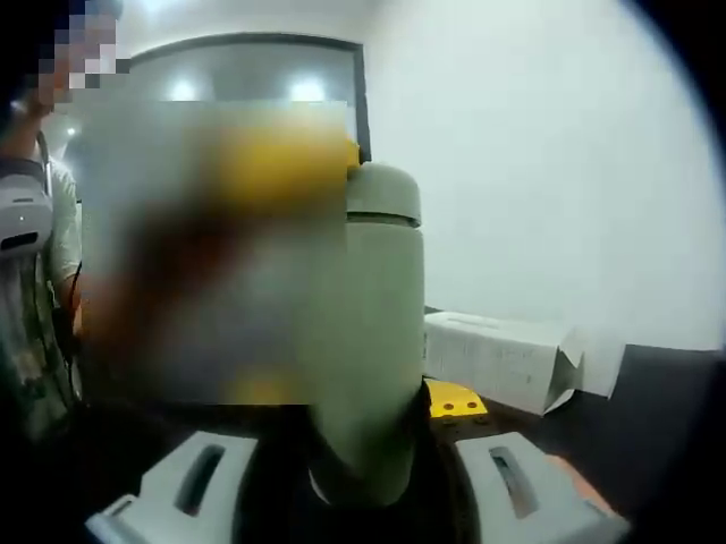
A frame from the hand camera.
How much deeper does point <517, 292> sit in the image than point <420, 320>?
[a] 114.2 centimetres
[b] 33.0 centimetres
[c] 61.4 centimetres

[b] 33.0 centimetres

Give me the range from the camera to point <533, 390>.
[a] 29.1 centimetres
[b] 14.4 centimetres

[b] 14.4 centimetres

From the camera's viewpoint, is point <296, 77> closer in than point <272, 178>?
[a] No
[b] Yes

[a] No

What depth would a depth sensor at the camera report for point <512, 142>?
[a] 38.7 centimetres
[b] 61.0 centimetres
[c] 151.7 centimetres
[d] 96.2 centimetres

[a] 38.7 centimetres

